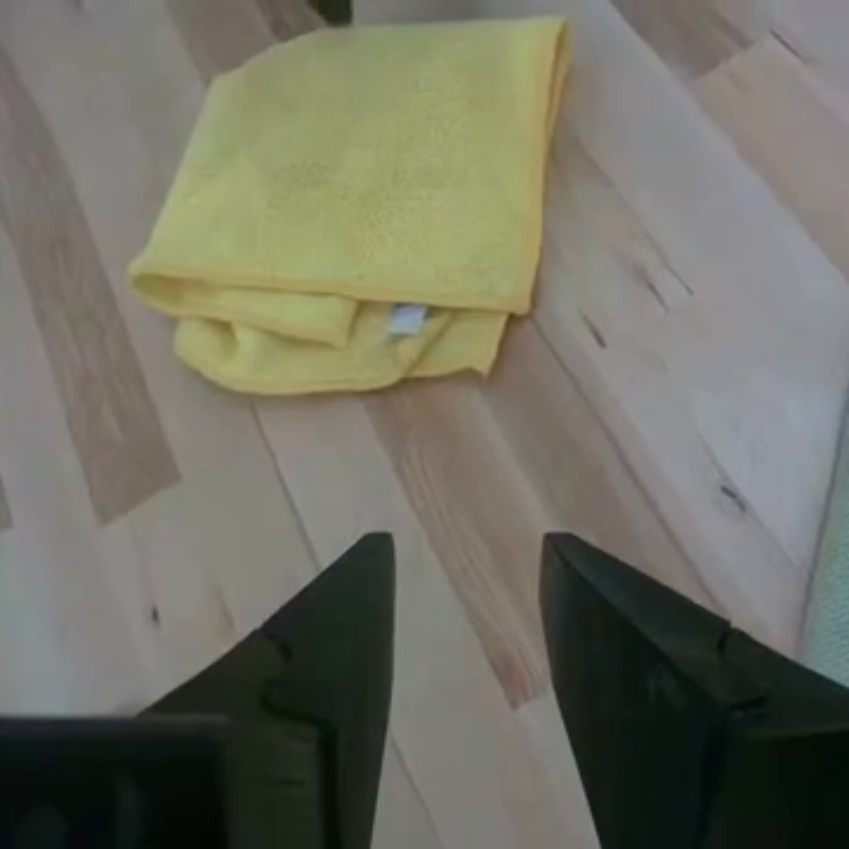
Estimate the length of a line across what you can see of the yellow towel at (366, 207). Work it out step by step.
Actual size ~ 16.6 cm
Opposite edges: (158, 218), (540, 199)
Apparent size = sqrt((540 - 158)**2 + (218 - 199)**2) = 382 px
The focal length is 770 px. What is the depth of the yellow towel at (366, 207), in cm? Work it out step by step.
Depth = focal length * actual size / apparent size = 770 * 16.6 / 382 = 33.5 cm
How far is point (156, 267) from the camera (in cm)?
32.7
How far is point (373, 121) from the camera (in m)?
0.34
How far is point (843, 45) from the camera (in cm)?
28.8
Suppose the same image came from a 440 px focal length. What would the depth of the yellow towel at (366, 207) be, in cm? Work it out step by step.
Depth = focal length * actual size / apparent size = 440 * 16.6 / 382 = 19.1 cm
